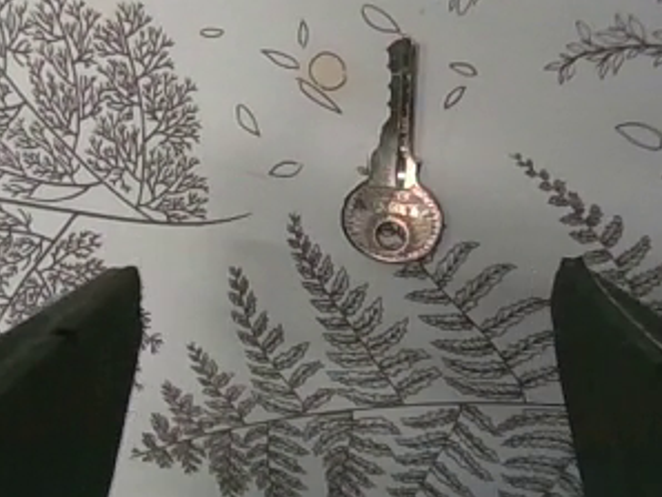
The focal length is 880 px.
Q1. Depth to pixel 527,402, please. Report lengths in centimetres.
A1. ~17.4cm.

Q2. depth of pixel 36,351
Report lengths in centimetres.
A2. ~10.7cm.

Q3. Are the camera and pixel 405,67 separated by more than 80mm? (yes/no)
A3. Yes.

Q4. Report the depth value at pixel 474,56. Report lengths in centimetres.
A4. ~15.6cm.

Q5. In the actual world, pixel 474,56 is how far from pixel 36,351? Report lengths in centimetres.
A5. ~9.2cm.

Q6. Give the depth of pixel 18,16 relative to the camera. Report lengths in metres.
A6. ~0.178m.

